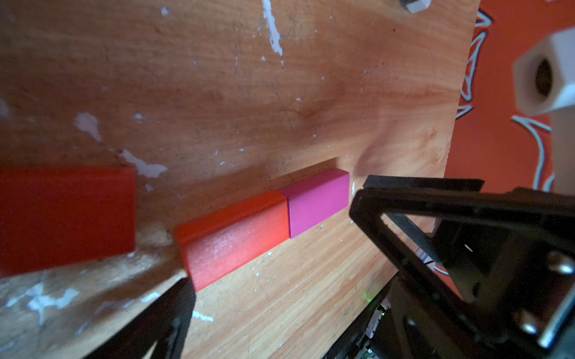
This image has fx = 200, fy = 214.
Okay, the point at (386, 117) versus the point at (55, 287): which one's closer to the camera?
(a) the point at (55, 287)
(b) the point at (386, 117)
(a) the point at (55, 287)
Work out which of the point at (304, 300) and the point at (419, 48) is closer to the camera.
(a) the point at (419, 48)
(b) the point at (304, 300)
(b) the point at (304, 300)
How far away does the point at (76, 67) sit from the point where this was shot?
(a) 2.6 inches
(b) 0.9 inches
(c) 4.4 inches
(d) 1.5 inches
(a) 2.6 inches
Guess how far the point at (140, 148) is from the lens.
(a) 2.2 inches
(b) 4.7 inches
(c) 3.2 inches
(c) 3.2 inches
